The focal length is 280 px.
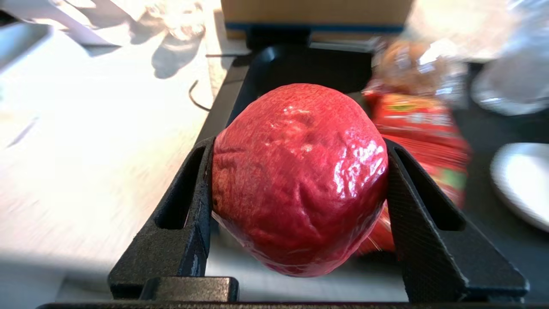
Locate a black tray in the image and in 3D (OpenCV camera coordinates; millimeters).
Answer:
(300,64), at (35, -120, 376)

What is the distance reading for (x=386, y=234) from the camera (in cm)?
21.0

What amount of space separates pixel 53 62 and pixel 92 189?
0.209m

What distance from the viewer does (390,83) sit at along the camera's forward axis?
0.971ft

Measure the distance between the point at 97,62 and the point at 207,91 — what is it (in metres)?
0.184

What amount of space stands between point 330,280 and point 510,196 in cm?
18.4

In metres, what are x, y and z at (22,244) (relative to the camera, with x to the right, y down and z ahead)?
(-0.230, 0.083, 0.252)

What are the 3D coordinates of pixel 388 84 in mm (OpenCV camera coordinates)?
(121, -74, 297)

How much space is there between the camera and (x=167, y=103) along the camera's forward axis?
35.8 centimetres

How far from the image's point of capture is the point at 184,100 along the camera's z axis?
1.181 feet

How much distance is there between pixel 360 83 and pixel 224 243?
25.3 centimetres

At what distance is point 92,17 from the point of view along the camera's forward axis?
1.489 ft

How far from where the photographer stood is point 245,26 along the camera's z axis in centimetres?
40.2

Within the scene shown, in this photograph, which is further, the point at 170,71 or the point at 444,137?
the point at 170,71

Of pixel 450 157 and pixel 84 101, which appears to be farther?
pixel 84 101

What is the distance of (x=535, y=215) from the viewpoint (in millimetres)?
240

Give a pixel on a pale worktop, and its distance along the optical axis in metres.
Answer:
(85, 141), 0.322 metres

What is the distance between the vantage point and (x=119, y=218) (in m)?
0.267

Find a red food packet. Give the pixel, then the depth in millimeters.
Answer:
(422, 141), 251 millimeters

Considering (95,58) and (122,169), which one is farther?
(95,58)
